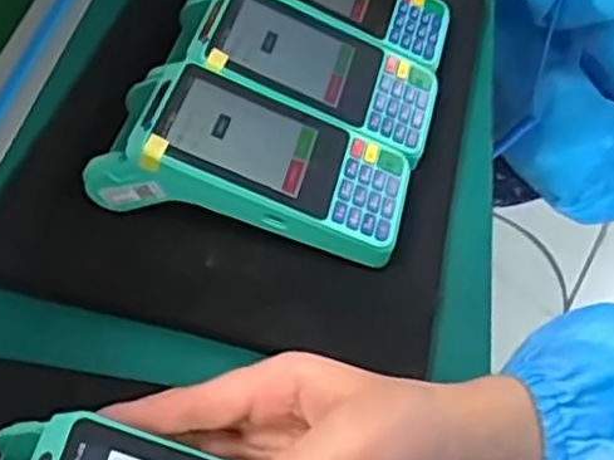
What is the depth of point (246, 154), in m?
0.432
